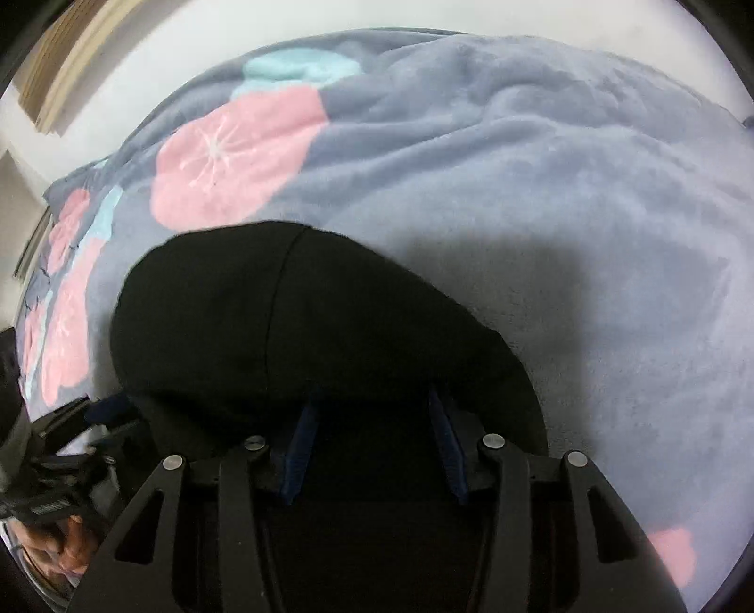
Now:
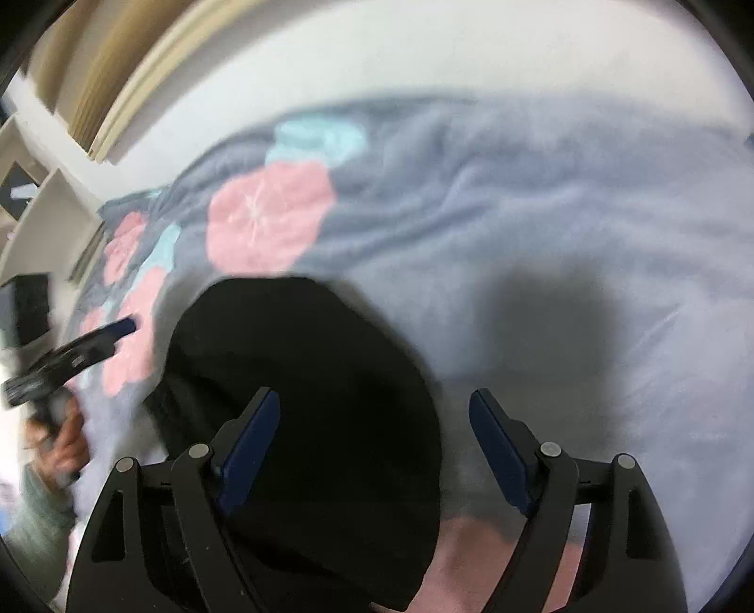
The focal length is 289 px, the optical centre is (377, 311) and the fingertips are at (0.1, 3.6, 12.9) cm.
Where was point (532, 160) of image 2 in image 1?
[577, 92]
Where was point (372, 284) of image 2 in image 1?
[399, 214]
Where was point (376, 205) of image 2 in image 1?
[390, 122]
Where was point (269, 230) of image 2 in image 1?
[234, 166]
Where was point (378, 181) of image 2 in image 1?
[391, 96]
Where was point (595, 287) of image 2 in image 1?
[673, 228]
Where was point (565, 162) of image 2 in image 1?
[609, 101]
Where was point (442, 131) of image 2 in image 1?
[468, 53]
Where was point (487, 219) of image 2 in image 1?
[549, 139]
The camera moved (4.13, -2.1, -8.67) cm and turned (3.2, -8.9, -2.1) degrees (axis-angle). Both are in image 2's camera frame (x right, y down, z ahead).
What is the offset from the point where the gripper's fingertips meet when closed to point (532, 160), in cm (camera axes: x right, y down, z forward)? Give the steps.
In image 1: (577, 92)
Lens distortion: too large to triangulate
Estimated depth: about 20.0 cm
Right of the camera: about 13.5 cm
Down from the camera: about -13.2 cm
From the fingertips = (right, down, depth) - fingertips = (13.5, -13.2, 20.0) - (0.1, 3.6, 12.9) = (13.4, -16.8, 7.1) cm
Would closing now pinch that exact spot? no
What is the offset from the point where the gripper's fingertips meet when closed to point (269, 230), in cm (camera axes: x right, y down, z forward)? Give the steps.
In image 1: (234, 166)
Lens distortion: too large to triangulate
Estimated depth: about 30.5 cm
Right of the camera: about -12.3 cm
Down from the camera: about -9.3 cm
From the fingertips = (right, down, depth) - fingertips = (-12.3, -9.3, 30.5) - (0.1, 3.6, 12.9) = (-12.4, -12.9, 17.6) cm
Would closing now pinch that exact spot? no
